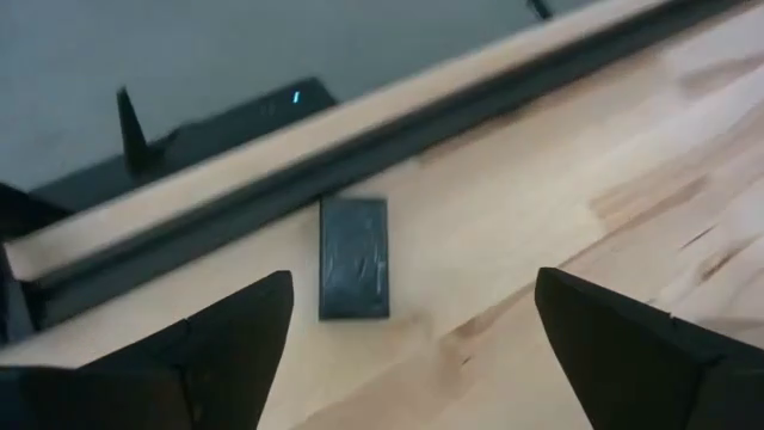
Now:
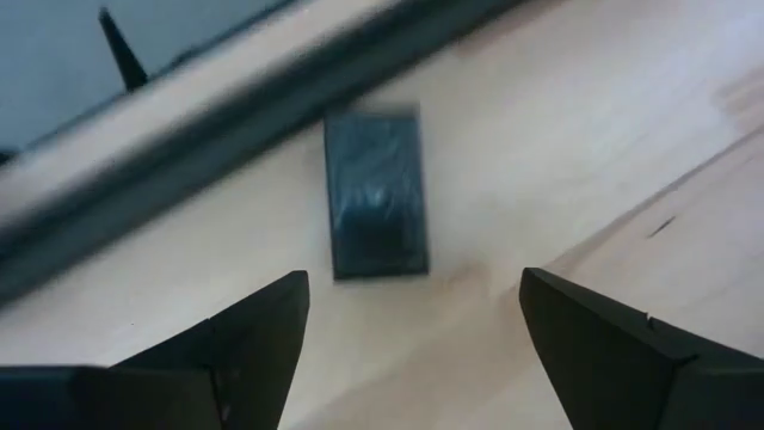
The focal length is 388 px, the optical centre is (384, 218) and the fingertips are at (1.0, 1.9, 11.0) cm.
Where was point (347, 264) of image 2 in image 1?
[330, 307]
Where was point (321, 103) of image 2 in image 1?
[319, 188]
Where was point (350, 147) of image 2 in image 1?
[337, 222]
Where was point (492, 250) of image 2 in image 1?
[435, 303]
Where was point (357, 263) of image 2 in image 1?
[337, 306]
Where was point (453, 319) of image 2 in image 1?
[404, 355]
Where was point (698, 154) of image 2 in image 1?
[578, 245]
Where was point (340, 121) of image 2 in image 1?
[331, 202]
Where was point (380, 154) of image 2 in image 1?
[358, 228]
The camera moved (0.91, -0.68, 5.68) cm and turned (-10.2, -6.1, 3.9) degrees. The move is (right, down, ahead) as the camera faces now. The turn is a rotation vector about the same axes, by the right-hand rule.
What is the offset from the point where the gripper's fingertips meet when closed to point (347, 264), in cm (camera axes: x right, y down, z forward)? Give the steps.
In image 1: (330, 307)
Lens distortion: small
Without the rotation = (330, 307) rotated by (10.2, 6.1, -3.9) degrees = (376, 238)
Disparity in x = 376 - 347 = 29 px
Pixels from centre = 376 - 384 = -8 px
Depth = (focal length · move right - pixels from centre · move ahead) / disparity = (388 · 0.91 - (-8) · 5.68) / 29 = (353.08 - (-45.44)) / 29 = 398.52 / 29 = 13.7 cm
Right of the camera = (x - centre x) · depth / focal length = (347 - 384) · 13.7 / 388 = -1.3 cm
Down from the camera = (y - centre y) · depth / focal length = (264 - 218) · 13.7 / 388 = 1.6 cm
From the fingertips = (right, down, depth) - fingertips = (-1.3, 1.6, 13.7) - (1.0, 1.9, 11.0) = (-2.3, -0.3, 2.7) cm
Between the fingers? no
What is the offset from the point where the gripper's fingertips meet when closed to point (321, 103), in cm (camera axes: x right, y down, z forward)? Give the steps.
In image 1: (319, 188)
Lens distortion: small
Without the rotation = (319, 188) rotated by (10.2, 6.1, -3.9) degrees = (355, 121)
Disparity in x = 355 - 321 = 34 px
Pixels from centre = 355 - 384 = -29 px
Depth = (focal length · move right - pixels from centre · move ahead) / disparity = (388 · 0.91 - (-29) · 5.68) / 34 = (353.08 - (-164.72)) / 34 = 517.8 / 34 = 15.2 cm
Right of the camera = (x - centre x) · depth / focal length = (321 - 384) · 15.2 / 388 = -2.5 cm
Down from the camera = (y - centre y) · depth / focal length = (103 - 218) · 15.2 / 388 = -4.5 cm
From the fingertips = (right, down, depth) - fingertips = (-2.5, -4.5, 15.2) - (1.0, 1.9, 11.0) = (-3.5, -6.4, 4.2) cm
Between the fingers? no
